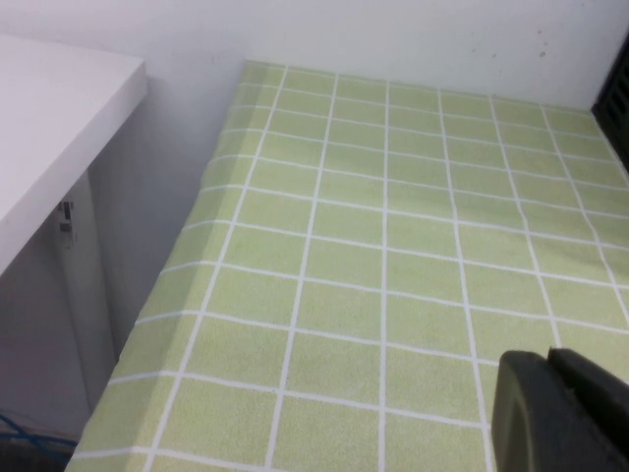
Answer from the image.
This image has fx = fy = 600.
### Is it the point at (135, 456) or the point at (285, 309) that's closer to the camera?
That would be the point at (135, 456).

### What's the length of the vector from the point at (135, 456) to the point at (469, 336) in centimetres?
About 17.9 cm apart.

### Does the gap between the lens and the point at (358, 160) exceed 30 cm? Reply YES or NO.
YES

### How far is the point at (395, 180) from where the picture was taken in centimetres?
Maybe 44.2 cm.

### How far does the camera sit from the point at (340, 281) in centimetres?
The point at (340, 281) sits about 34.7 cm away.

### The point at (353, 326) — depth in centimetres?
I'd say 32.0 cm.

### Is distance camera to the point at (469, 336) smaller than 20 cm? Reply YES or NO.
NO

